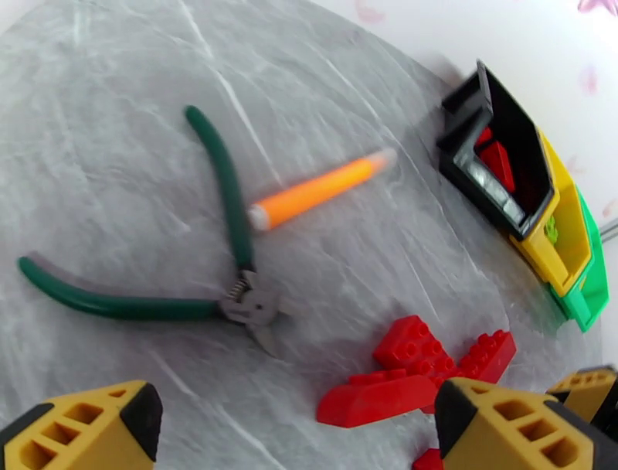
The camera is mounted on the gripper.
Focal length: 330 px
(1) Going by depth from the camera, is the surface at 69,299 the nearer one relative to the orange marker near 317,192?
Solution: Yes.
(2) the depth at the surface at 331,98?
Solution: 25.4 centimetres.
(3) Checking: how far is the surface at 510,51 from my camera right now?
Solution: 30.8 centimetres.
(4) How far away does the surface at 165,203 sit from the point where this was shot?
Solution: 16.4 centimetres.
(5) Hey, which is nearer the camera, the surface at 419,448 or the surface at 240,28?
Solution: The surface at 419,448.
(6) Distance, the surface at 240,28 to the orange marker near 317,192?
Solution: 18.6 centimetres.
(7) Tell me the distance from the camera to the surface at 39,338.
Solution: 11.0 centimetres.
